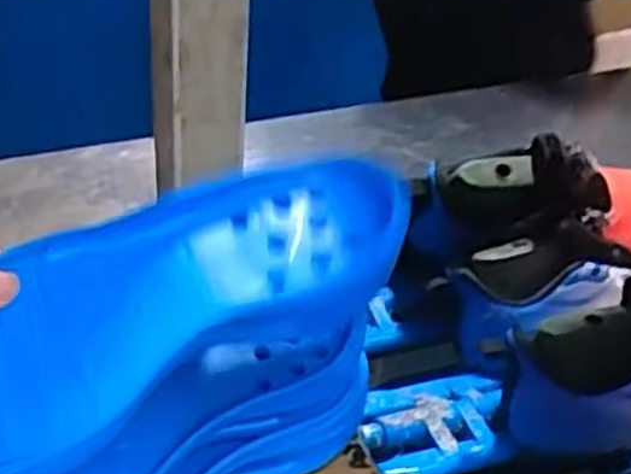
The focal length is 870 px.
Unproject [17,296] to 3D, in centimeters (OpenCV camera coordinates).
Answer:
(-13.0, 2.6, 36.9)

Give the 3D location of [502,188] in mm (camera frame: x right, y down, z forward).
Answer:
(142, -36, 683)

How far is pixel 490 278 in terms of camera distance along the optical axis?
2.212ft

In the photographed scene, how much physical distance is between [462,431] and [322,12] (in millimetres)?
301

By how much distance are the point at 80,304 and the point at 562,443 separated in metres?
0.367

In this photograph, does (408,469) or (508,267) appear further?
(508,267)

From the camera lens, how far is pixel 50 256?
380 millimetres

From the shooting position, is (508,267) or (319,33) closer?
(319,33)

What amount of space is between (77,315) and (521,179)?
0.415 meters

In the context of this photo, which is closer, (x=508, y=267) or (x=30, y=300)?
(x=30, y=300)

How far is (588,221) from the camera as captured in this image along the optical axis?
0.686m

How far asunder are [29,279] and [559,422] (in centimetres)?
37.7

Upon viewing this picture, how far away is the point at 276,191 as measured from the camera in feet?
1.331

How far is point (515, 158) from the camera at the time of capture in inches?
26.94

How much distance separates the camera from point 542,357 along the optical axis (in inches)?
22.87

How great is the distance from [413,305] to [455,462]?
0.544ft

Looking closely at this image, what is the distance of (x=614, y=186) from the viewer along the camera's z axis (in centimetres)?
76.0

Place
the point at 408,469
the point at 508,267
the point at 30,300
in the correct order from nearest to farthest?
the point at 30,300 → the point at 408,469 → the point at 508,267

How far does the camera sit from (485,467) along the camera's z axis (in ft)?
1.931

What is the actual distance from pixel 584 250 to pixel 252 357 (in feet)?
1.006

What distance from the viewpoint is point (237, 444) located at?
0.471 metres

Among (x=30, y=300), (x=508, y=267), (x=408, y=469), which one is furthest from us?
(x=508, y=267)

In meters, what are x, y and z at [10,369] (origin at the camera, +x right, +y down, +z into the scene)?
(-0.128, 0.056, 0.353)
